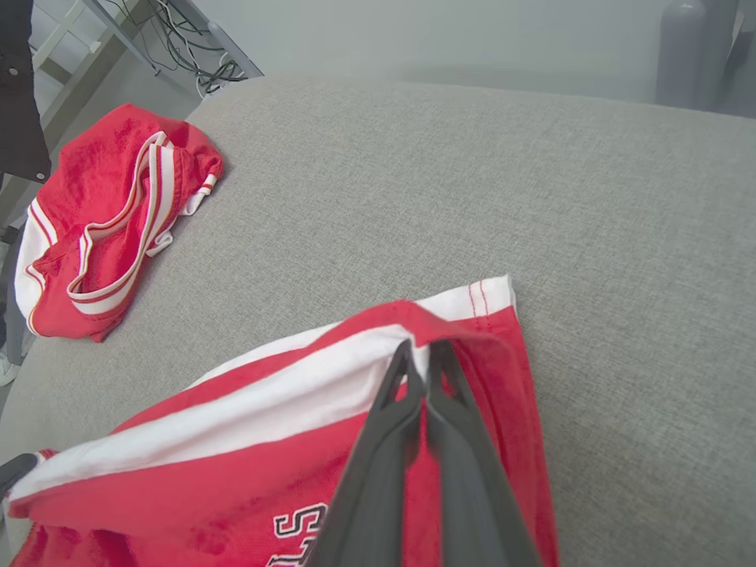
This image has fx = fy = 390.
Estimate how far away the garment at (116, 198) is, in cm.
31.9
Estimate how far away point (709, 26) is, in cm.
32.8
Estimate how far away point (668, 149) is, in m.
0.155
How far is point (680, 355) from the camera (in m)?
0.120
